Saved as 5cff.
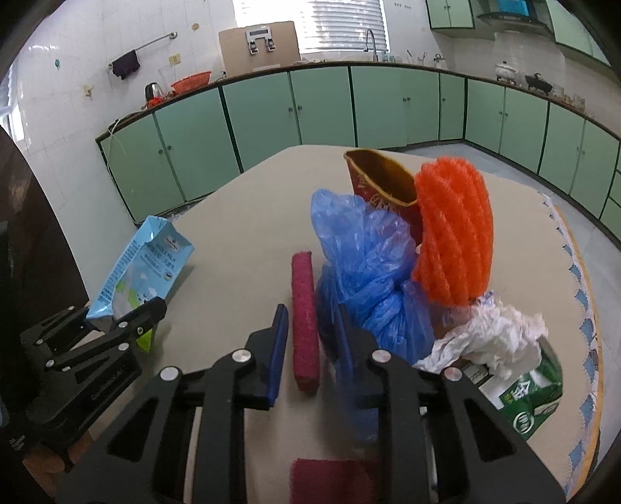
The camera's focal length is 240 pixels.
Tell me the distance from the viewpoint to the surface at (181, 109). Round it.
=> 107 cm.
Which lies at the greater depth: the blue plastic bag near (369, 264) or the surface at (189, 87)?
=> The surface at (189, 87).
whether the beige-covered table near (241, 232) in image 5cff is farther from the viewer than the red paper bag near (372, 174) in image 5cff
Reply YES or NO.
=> YES.
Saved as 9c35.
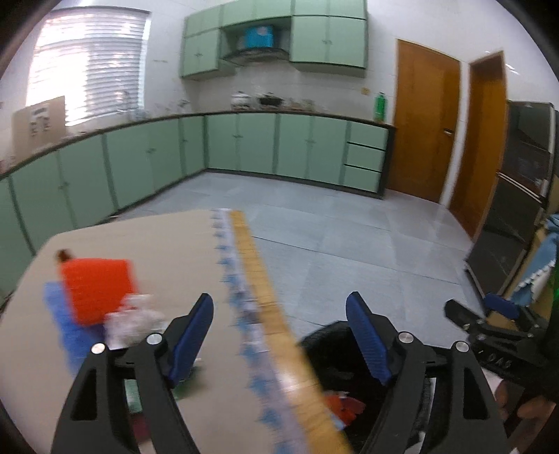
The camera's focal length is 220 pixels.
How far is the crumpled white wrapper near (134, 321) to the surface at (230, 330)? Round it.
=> 10 cm.
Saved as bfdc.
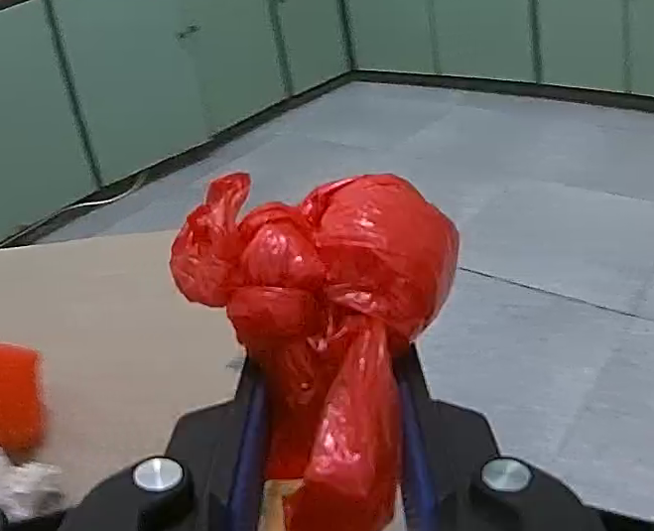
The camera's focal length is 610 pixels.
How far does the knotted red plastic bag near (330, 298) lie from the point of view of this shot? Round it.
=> 11 cm.
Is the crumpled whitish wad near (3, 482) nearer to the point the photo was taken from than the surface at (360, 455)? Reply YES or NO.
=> NO.
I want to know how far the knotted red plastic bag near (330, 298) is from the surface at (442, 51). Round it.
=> 245 cm.
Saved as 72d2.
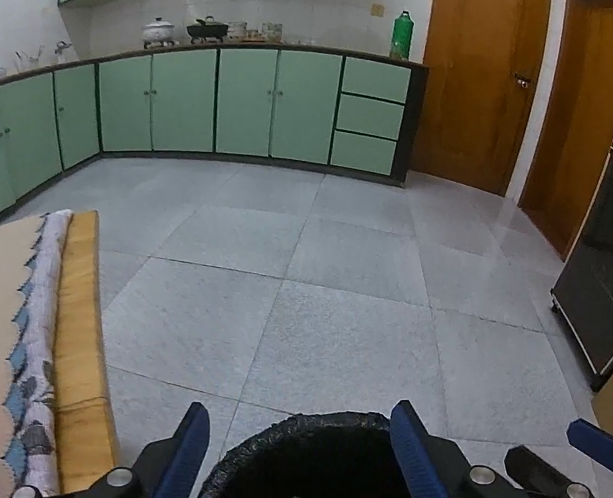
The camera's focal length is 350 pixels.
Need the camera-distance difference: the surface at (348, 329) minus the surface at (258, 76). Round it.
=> -90 cm.
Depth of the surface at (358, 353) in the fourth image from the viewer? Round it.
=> 88 cm.
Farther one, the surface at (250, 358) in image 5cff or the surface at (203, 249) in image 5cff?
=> The surface at (203, 249) in image 5cff.
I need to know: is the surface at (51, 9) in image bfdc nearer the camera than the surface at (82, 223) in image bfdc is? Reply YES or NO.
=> YES.
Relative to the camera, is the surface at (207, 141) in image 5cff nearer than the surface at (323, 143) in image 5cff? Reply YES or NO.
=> YES.
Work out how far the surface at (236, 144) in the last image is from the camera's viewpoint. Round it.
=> 209 cm.
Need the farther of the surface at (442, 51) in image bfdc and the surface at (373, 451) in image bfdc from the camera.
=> The surface at (442, 51) in image bfdc.
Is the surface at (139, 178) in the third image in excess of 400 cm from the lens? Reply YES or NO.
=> NO.
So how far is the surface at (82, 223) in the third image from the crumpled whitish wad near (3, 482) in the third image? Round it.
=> 172 cm.
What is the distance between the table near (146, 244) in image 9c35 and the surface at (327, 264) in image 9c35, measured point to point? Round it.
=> 94 cm.
